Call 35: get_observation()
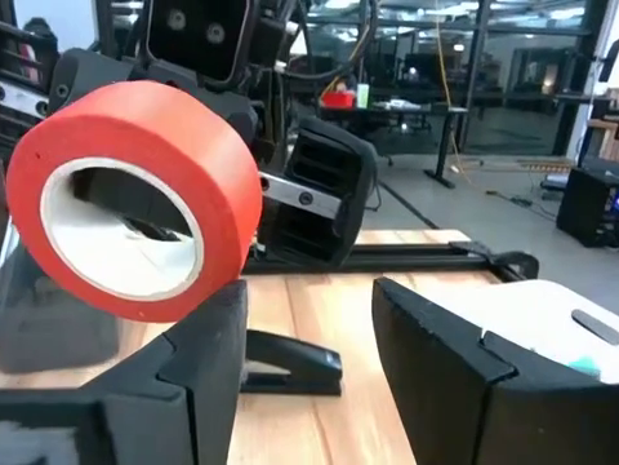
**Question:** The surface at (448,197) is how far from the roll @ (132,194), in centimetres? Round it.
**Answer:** The distance separating the roll @ (132,194) and the surface at (448,197) is roughly 425 centimetres.

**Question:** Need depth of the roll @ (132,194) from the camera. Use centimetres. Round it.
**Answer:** The camera is separated from the roll @ (132,194) by 11 centimetres.

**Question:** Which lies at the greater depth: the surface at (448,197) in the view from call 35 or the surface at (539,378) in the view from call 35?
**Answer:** Measured from the camera, the farther of the surface at (448,197) in the view from call 35 and the surface at (539,378) in the view from call 35 is the surface at (448,197) in the view from call 35.

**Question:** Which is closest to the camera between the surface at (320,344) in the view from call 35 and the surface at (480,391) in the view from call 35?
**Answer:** In the comparison between the surface at (320,344) in the view from call 35 and the surface at (480,391) in the view from call 35, the closer to the camera is the surface at (480,391) in the view from call 35.

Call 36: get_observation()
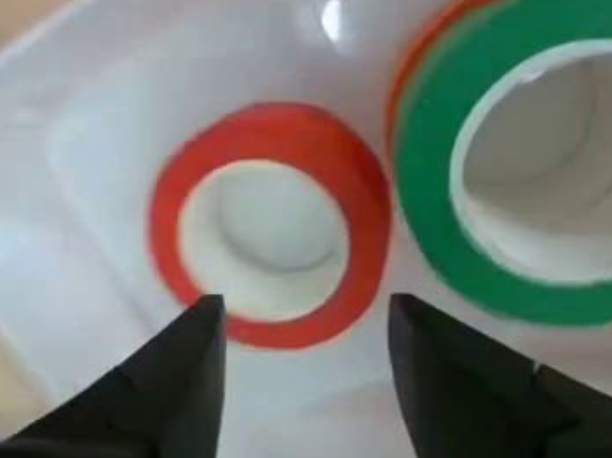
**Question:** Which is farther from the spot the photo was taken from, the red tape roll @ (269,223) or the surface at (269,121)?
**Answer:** Out of the red tape roll @ (269,223) and the surface at (269,121), the one further from the camera is the red tape roll @ (269,223).

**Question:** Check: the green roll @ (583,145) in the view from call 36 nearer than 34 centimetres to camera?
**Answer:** Yes.

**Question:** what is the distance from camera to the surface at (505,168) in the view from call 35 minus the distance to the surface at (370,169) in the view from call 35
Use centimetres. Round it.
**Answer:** Behind the surface at (370,169) in the view from call 35, at a greater camera distance, sits the surface at (505,168) in the view from call 35, by 489 centimetres.

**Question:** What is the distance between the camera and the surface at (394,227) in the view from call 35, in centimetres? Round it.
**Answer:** The depth at the surface at (394,227) in the view from call 35 is 329 centimetres.

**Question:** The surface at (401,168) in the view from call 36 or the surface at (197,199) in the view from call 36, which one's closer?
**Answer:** For the surface at (197,199) in the view from call 36 versus the surface at (401,168) in the view from call 36, closer to the camera is the surface at (401,168) in the view from call 36.

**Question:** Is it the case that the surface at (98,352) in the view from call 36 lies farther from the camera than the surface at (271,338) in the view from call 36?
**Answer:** Yes.

